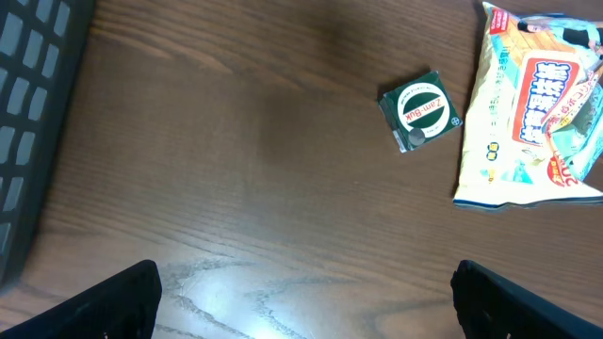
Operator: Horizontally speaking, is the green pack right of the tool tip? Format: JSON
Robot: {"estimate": true}
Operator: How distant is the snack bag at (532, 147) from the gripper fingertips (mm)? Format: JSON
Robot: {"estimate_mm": 307}
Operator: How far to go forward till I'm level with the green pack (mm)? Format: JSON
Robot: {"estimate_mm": 230}
